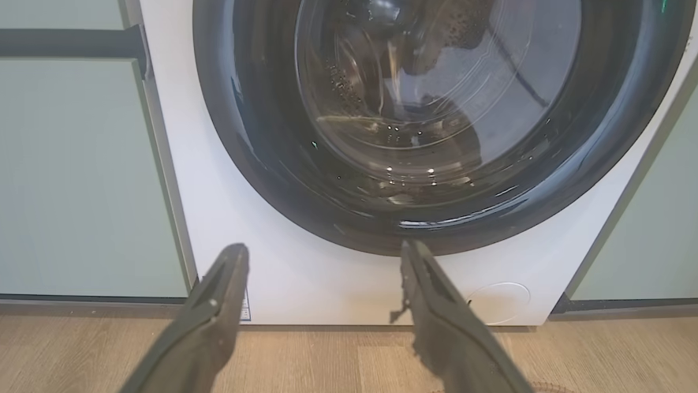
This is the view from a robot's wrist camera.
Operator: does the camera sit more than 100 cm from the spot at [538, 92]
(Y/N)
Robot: N
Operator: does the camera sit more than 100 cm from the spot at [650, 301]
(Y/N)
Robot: N
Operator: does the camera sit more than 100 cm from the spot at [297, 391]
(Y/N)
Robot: N
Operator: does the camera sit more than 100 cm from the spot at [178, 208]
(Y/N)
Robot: N
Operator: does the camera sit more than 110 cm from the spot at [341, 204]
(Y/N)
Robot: N
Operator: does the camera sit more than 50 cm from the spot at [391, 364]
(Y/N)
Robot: Y
